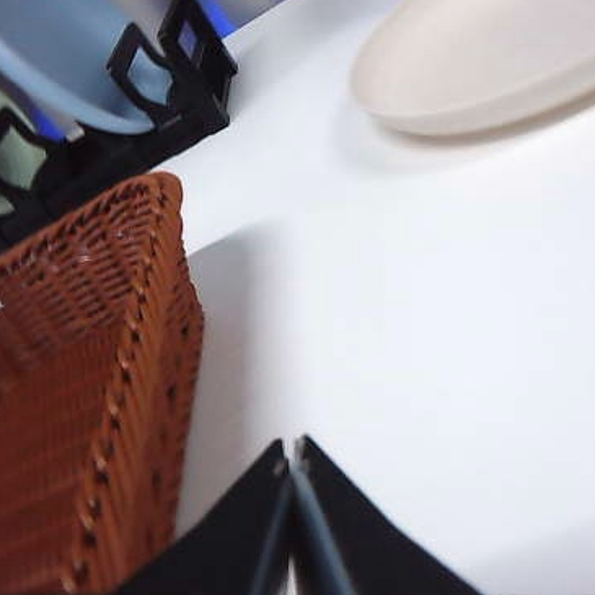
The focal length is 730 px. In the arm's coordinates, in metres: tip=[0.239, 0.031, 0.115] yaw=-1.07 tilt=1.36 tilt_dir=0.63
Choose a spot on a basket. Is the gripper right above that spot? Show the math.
Basket: pixel (4, 460)
Going straight down, the gripper lands: below the picture
Offset right in the picture ≈ -0.215 m
Offset up in the picture ≈ 0.174 m
Picture right, in the arm's axes = (cos(yaw), sin(yaw)) = (cos(-1.07), sin(-1.07)) = (0.480, -0.877)
Picture up, in the arm's axes = (-sin(yaw), cos(yaw)) = (0.877, 0.480)
Move = offset right × picture right + offset up × picture up = -0.215 × (0.480, -0.877) + 0.174 × (0.877, 0.480) = (0.049, 0.272) m
Target = tip + move = (0.239, 0.031) + (0.049, 0.272) = (0.288, 0.303) m
Length of the move = √(0.049² + 0.272²) = 0.276 m
Lined up (within 0.02 m)? 0.276 ≥ 0.02, so no
